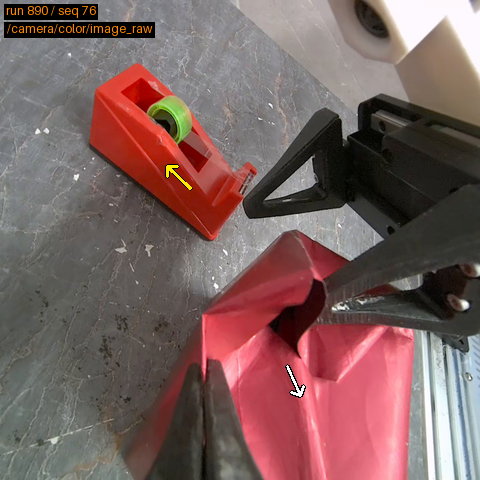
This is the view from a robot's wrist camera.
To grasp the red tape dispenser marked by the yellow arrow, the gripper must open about 3.0 in.
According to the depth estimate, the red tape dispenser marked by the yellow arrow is 9.1 in from the camera.
